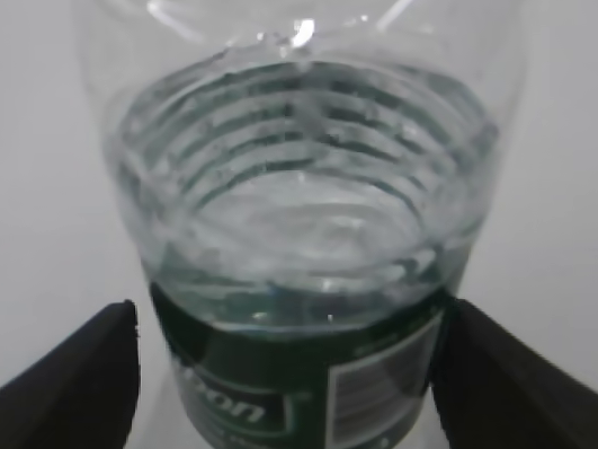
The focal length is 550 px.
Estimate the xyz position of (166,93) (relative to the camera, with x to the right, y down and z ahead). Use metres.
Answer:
(-0.062, -0.062, 0.257)

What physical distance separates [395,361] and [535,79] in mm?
215

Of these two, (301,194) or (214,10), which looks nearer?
(301,194)

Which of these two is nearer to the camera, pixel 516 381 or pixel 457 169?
pixel 516 381

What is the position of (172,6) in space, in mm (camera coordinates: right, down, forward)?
(-75, -129, 323)

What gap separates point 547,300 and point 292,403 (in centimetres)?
11.4

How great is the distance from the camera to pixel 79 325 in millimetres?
169

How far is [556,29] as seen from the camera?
0.955 feet

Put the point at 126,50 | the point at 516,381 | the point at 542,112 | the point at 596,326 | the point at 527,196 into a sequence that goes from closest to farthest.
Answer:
1. the point at 516,381
2. the point at 596,326
3. the point at 527,196
4. the point at 542,112
5. the point at 126,50

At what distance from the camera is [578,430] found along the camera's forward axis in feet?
0.242

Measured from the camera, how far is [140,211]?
0.203 m

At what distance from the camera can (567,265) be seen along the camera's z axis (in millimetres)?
182

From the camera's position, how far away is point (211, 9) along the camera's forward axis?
12.56 inches

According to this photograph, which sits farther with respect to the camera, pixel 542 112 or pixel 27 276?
pixel 542 112

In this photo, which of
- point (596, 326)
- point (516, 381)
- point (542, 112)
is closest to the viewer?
point (516, 381)

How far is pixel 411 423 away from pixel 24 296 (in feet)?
0.417

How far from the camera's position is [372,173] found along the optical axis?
21.6 centimetres

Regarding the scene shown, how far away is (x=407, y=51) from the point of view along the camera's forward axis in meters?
0.281

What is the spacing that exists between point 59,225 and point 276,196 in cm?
7.9

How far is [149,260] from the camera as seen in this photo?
187mm

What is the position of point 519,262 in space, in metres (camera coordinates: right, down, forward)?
(0.072, 0.012, 0.183)

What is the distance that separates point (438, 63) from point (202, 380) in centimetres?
22.4

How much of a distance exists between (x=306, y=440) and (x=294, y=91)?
18.7cm
